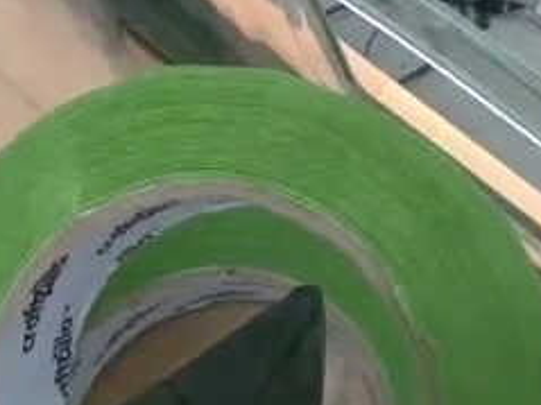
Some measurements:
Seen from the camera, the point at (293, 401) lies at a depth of 8 cm.
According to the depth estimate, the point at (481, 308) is 11 cm from the camera.
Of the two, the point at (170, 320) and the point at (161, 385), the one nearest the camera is the point at (161, 385).
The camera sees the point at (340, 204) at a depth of 12 cm.
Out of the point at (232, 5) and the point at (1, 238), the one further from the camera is the point at (232, 5).
